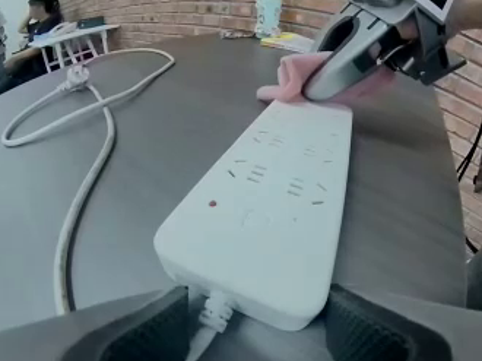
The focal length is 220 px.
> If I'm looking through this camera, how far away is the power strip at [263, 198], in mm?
I'd estimate 122 millimetres.
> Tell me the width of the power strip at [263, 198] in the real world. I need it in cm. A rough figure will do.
Looks like 8 centimetres.
